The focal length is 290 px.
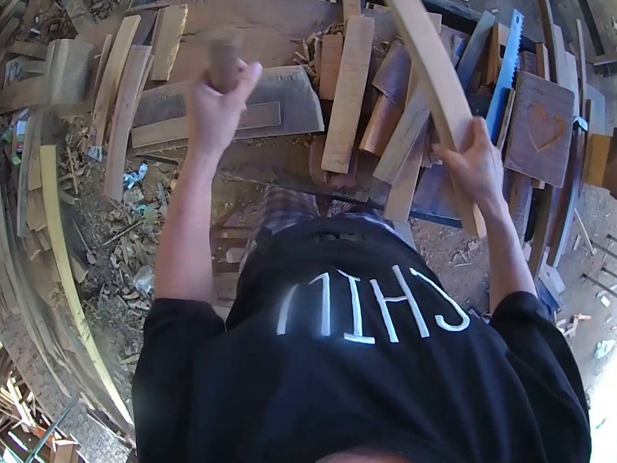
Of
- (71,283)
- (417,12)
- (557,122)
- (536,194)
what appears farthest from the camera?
(71,283)

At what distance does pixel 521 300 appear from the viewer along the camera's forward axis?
28.9 centimetres

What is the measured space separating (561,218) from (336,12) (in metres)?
0.70

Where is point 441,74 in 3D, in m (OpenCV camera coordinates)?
(0.187, -0.219, 0.336)

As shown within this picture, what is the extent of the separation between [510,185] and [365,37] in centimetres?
44.1

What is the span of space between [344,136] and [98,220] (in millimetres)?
1648

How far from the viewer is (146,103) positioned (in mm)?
475

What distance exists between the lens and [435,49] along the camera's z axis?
1.068 feet

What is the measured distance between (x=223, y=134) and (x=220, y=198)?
108.0 centimetres

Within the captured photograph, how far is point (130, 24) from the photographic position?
0.46 m

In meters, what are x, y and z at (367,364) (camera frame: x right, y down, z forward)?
(0.041, 0.096, 0.191)

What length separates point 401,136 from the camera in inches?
18.56

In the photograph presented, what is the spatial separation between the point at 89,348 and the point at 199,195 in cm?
252.7

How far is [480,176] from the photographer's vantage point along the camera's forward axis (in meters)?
0.33

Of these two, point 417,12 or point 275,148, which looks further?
point 275,148

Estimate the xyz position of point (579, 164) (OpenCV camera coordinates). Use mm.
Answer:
(680, -156, 478)

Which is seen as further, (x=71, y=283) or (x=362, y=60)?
(x=71, y=283)

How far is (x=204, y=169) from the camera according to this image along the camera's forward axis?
0.29 metres

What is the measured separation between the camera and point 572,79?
16.61 inches

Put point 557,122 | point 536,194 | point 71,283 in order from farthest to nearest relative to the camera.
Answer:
point 71,283, point 536,194, point 557,122

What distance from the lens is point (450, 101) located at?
0.34m

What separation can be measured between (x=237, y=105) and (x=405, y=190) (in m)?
0.34

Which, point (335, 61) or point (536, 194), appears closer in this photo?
point (335, 61)
